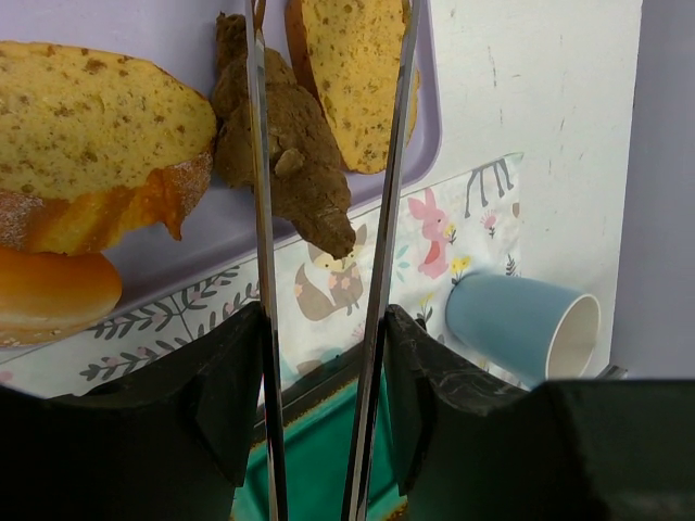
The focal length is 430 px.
If a perception system reported the blue cup's side relative to the gripper in the camera view with left and right swapped by a bug, which side would it report, right or left?
Options: right | left
left
If the lilac tray at (169, 33) is the target, which direction of camera turn would worsen the aim, right or left?
Options: right | left
right
